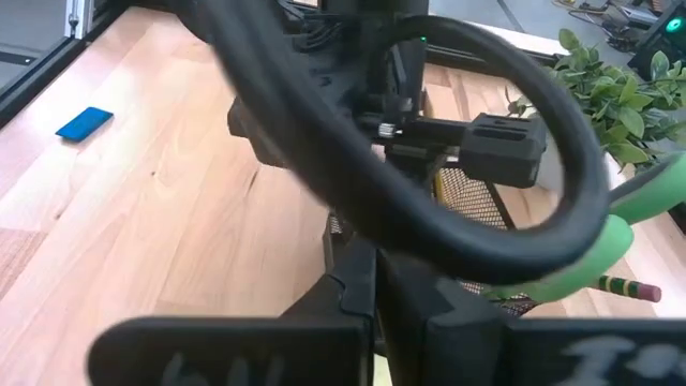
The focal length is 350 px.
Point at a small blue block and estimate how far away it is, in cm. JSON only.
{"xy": [85, 123], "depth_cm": 32.6}
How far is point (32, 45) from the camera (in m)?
1.648
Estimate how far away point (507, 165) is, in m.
0.153
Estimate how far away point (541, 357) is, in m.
0.035
